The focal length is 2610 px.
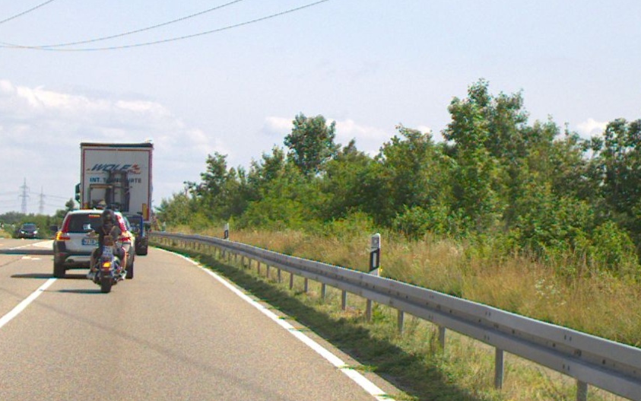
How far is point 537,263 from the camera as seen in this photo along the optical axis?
4508cm

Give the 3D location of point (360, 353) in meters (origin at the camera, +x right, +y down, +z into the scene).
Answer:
(0.42, 1.59, 27.39)

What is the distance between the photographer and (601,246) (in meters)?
43.0

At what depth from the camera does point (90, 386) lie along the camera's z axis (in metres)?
22.0

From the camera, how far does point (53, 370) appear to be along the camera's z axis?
79.1 feet

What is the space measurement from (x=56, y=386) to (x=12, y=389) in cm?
49

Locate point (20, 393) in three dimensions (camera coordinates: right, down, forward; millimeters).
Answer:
(-2403, 1538, 20803)

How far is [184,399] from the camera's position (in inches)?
818

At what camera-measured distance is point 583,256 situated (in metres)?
43.0

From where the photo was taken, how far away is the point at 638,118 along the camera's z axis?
7032cm

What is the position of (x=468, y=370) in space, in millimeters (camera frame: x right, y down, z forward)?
(1303, 1489, 23009)

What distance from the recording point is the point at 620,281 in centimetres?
3771

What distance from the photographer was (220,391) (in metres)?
21.8
